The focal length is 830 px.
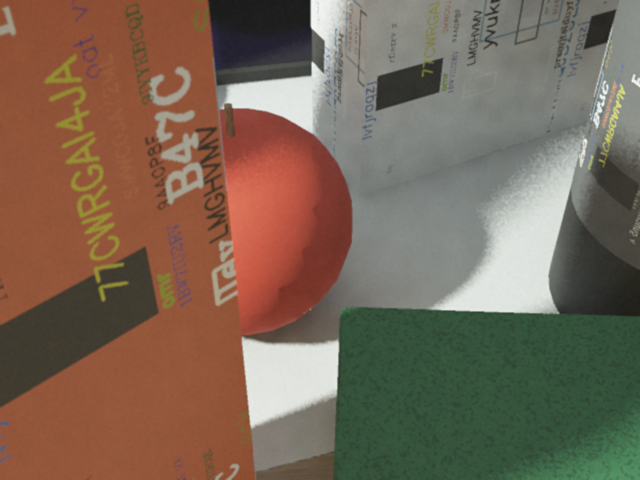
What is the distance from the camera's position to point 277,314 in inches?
9.67

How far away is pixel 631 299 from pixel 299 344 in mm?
104

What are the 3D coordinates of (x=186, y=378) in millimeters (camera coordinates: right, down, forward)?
(-25, 26, 155)

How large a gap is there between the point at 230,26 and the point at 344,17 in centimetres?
13.6

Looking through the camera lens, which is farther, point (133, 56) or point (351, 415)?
point (351, 415)

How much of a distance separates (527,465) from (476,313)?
0.159ft

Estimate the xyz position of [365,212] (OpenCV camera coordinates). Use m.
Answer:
(0.018, -0.011, 0.319)

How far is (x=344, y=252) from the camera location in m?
0.254

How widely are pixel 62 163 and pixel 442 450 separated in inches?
4.90

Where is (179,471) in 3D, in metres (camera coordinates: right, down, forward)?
(-0.029, 0.048, 0.171)

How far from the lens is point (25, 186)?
0.108 metres

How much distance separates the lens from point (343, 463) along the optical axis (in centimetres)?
19.6

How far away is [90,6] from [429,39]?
0.205m

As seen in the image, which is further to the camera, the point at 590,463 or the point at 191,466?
the point at 590,463

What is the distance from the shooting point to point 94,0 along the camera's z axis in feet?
0.332

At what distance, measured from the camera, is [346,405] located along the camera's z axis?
0.683 ft

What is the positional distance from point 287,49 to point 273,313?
0.186 meters

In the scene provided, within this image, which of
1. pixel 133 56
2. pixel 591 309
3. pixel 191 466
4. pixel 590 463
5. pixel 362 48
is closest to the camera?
pixel 133 56

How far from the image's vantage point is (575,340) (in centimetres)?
22.4

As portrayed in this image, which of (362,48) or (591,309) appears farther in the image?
(362,48)

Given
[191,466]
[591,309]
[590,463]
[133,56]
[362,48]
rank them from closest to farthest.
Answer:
[133,56], [191,466], [590,463], [591,309], [362,48]

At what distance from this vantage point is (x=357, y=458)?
0.646 feet

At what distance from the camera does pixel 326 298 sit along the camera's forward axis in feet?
0.938
